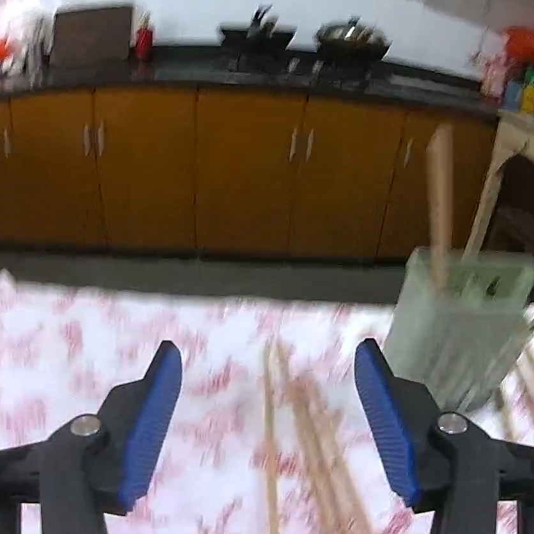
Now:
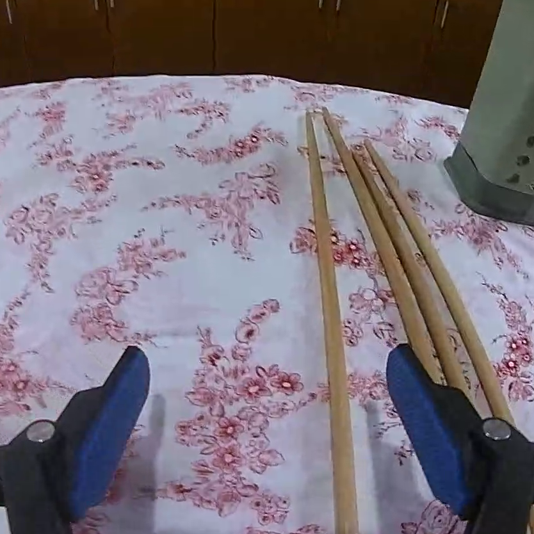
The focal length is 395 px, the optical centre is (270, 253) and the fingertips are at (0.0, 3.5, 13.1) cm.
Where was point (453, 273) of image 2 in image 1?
[356, 477]
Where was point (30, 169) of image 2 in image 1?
[65, 391]
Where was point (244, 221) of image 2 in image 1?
[220, 446]
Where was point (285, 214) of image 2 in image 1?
[247, 439]
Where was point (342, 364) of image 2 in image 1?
out of view
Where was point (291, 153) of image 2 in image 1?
[252, 385]
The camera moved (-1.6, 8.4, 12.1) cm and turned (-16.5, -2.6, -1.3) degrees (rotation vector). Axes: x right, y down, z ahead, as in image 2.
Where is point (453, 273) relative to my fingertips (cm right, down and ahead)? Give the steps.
Same point in image 1: (356, 477)
Lens distortion: significant, but it mostly cancels in the depth
Without the rotation = (356, 477) rotated by (16.5, 2.6, 1.3) degrees = (361, 348)
Parallax in x = 361 − 453 = -92 px
Pixels from centre = 361 − 270 = 91 px
Depth = (focal length × move right − pixels from centre × move ahead) ÷ parallax = (395 × (-1.6) − 91 × 12.1) ÷ (-92) = (-632 − 1101.1) ÷ (-92) = -1733.1 ÷ (-92) = 18.8 cm
Right of the camera ≈ 9.4 cm
Down from the camera ≈ 1.0 cm
From the fingertips = (right, down, depth) − fingertips = (9.4, 1.0, 18.8) − (0.0, 3.5, 13.1) = (9.4, -2.5, 5.7) cm
Between the fingers? no
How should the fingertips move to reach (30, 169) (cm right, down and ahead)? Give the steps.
Same point in image 1: (65, 391)
Lens distortion: too large to triangulate
Depth by eye ≈ 22.4 cm
Right of the camera ≈ -16.0 cm
Down from the camera ≈ -5.6 cm
From the fingertips = (right, down, depth) − fingertips = (-16.0, -5.6, 22.4) − (0.0, 3.5, 13.1) = (-16.0, -9.1, 9.3) cm
Between the fingers? no
